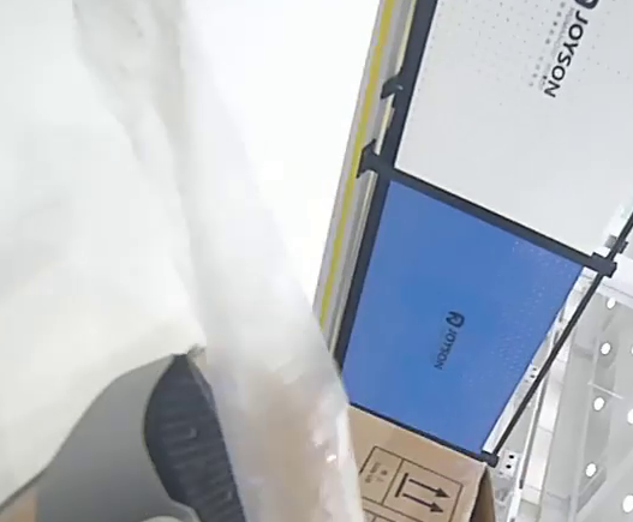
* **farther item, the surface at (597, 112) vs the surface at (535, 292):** the surface at (535, 292)
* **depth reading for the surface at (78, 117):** 0.20 m
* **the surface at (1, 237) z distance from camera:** 0.19 m
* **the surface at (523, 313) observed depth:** 2.60 m
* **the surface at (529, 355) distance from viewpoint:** 2.69 m
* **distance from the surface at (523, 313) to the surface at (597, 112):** 0.97 m
